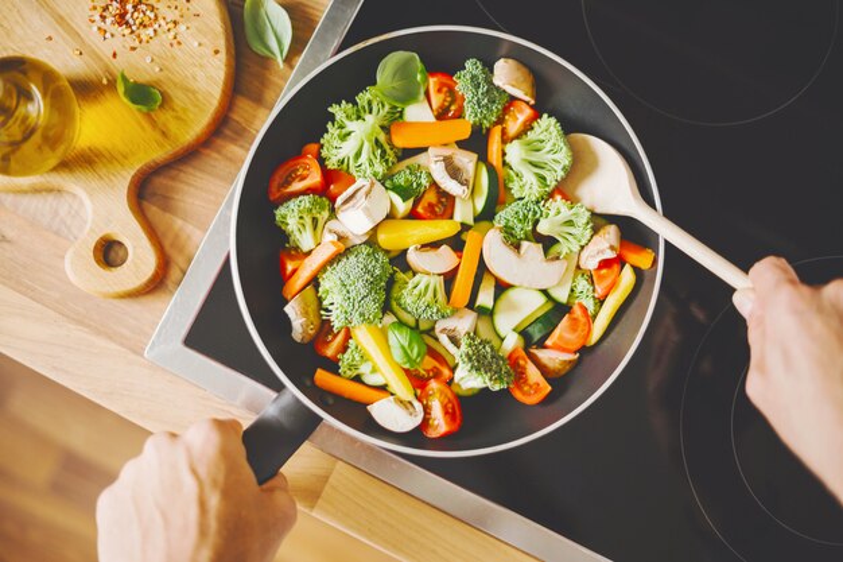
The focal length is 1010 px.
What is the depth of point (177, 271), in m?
0.69
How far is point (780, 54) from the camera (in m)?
0.71
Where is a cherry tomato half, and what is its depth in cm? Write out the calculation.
Pixel: (439, 410)
Endpoints: (435, 379), (443, 435)
Span in the image = √((443 − 435)² + (435 − 379)²) = 57 px
Actual span ≈ 3.7 cm
Depth = focal length × actual span ÷ span in the image = 1010 × 3.7 ÷ 57 = 65.6 cm
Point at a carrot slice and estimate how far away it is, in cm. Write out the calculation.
Pixel: (497, 158)
Endpoints: (494, 126), (502, 204)
Span in the image = √((502 − 494)² + (204 − 126)²) = 78 px
Actual span ≈ 5.3 cm
Depth = focal length × actual span ÷ span in the image = 1010 × 5.3 ÷ 78 = 68.6 cm
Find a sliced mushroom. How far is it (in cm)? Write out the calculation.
Pixel: (521, 263)
Endpoints: (484, 247), (560, 279)
Span in the image = √((560 − 484)² + (279 − 247)²) = 82 px
Actual span ≈ 5.5 cm
Depth = focal length × actual span ÷ span in the image = 1010 × 5.5 ÷ 82 = 67.7 cm
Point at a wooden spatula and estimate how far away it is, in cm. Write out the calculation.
Pixel: (625, 200)
Endpoints: (568, 142), (744, 287)
Span in the image = √((744 − 568)² + (287 − 142)²) = 228 px
Actual span ≈ 14.9 cm
Depth = focal length × actual span ÷ span in the image = 1010 × 14.9 ÷ 228 = 66.0 cm
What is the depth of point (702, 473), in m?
0.67
